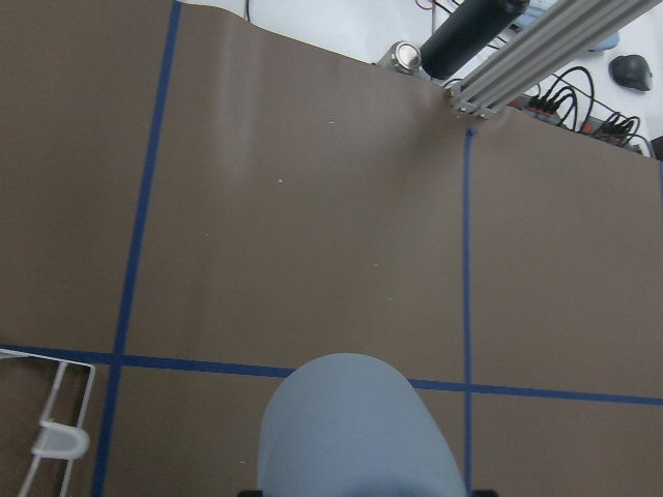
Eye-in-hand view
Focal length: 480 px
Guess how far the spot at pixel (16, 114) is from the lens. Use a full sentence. The distance between the lens and the spot at pixel (16, 114) is 46.7 centimeters.
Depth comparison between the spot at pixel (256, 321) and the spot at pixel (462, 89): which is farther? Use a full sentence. Of the spot at pixel (256, 321) and the spot at pixel (462, 89), the one with the larger depth is the spot at pixel (462, 89).
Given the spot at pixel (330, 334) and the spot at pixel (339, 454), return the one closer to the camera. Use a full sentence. Looking at the spot at pixel (330, 334) and the spot at pixel (339, 454), the camera sits closer to the spot at pixel (339, 454).
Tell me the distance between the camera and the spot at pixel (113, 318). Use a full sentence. Measured from the camera, the spot at pixel (113, 318) is 46.5 centimeters away.
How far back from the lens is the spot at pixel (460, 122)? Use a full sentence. Looking through the camera, the spot at pixel (460, 122) is about 67.0 centimeters away.
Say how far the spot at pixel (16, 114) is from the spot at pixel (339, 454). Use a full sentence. distance from the spot at pixel (16, 114) to the spot at pixel (339, 454) is roughly 49.0 centimeters
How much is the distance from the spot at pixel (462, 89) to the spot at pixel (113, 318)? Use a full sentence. The spot at pixel (462, 89) and the spot at pixel (113, 318) sit about 51.0 centimeters from each other.
